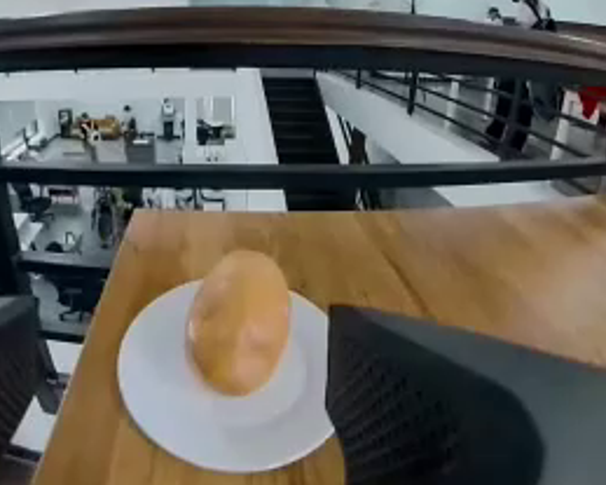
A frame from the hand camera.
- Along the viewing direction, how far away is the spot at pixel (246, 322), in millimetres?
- about 203 millimetres
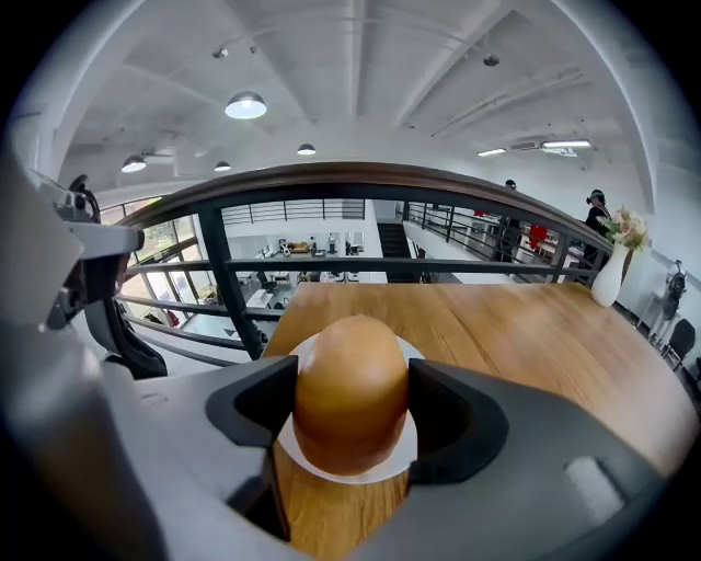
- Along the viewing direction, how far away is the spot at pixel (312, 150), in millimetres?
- about 3825 millimetres
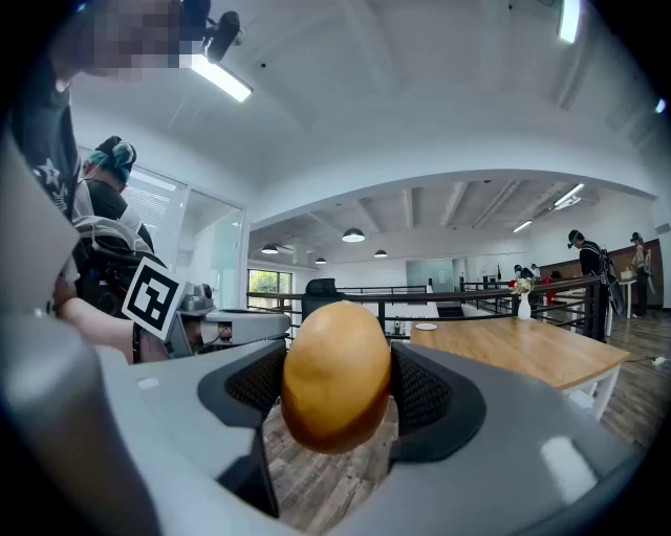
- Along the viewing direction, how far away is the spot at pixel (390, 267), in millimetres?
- about 6666 millimetres
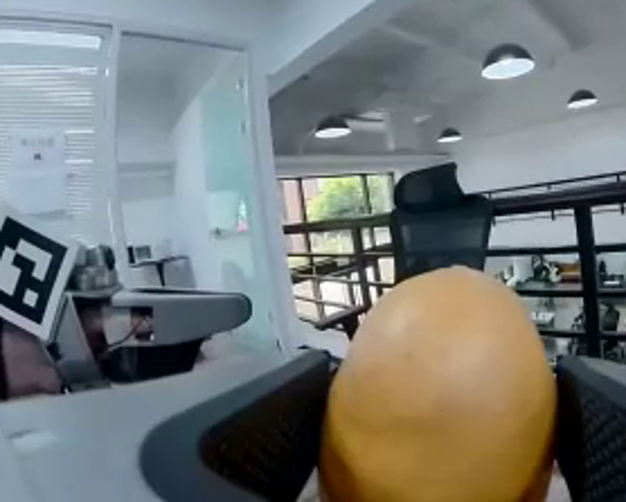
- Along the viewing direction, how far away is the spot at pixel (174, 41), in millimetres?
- about 2184 millimetres
